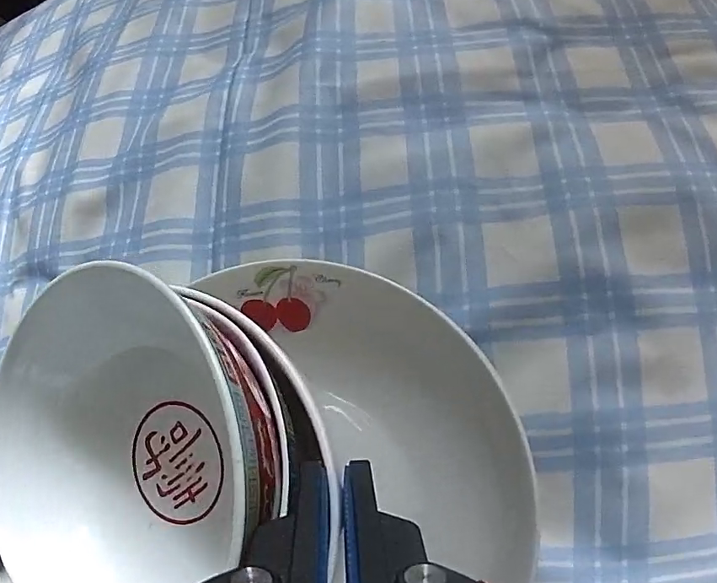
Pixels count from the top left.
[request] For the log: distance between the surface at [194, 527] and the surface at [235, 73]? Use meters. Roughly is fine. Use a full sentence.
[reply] Measured point to point, the surface at [194, 527] and the surface at [235, 73] are 0.24 meters apart.
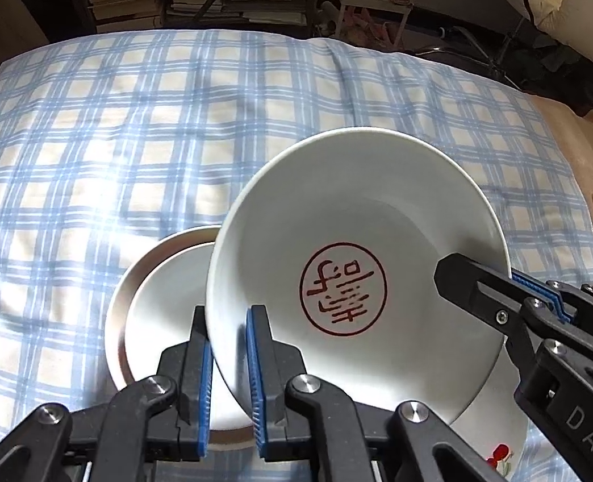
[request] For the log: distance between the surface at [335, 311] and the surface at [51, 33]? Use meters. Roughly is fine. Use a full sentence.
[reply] Measured point to point, the surface at [335, 311] and the surface at [51, 33] are 1.10 meters apart.
